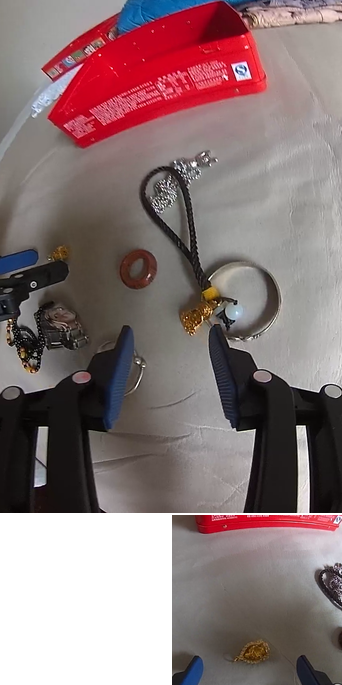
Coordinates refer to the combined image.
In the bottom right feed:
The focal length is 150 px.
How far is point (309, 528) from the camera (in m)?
0.195
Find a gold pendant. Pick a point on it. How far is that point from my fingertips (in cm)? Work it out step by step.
Where the fingertips would meet: pixel (249, 659), depth ≈ 13.1 cm
Gold pendant: pixel (255, 651), depth ≈ 12.3 cm
Forward = object depth − fingertip depth = 12.3 − 13.1 = -0.8 cm
Right of the fingertips ≈ 0.5 cm
Down from the fingertips ≈ -0.9 cm
Distance = √(forward² + right² + down²) = √((-0.8)² + 0.5² + (-0.9)²) = 1.3 cm
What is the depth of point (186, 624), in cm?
12.4
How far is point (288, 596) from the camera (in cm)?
14.7
